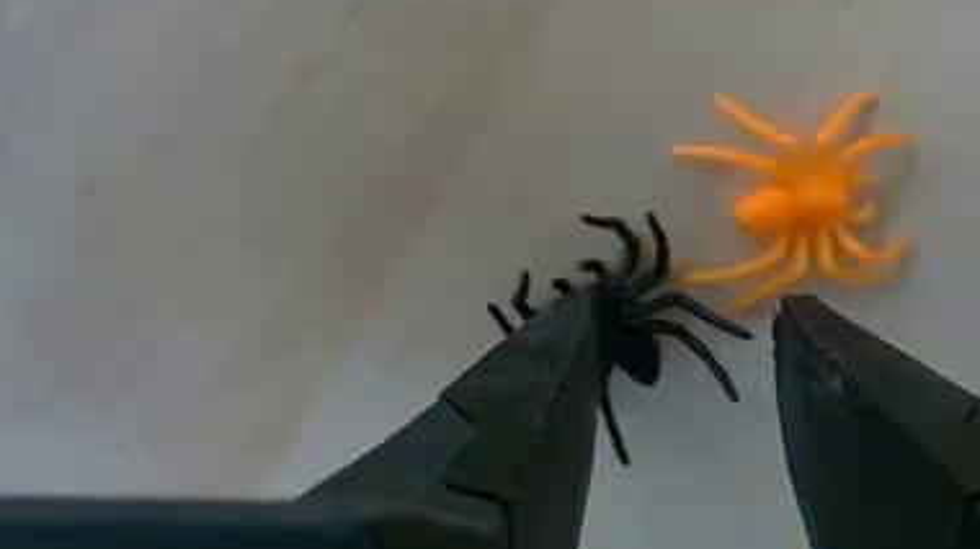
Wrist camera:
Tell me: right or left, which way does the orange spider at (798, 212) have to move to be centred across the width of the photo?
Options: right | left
left

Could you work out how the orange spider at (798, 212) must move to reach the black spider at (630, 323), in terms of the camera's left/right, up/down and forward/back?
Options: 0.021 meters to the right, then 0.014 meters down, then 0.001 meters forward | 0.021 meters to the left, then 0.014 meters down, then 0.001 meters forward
0.021 meters to the left, then 0.014 meters down, then 0.001 meters forward

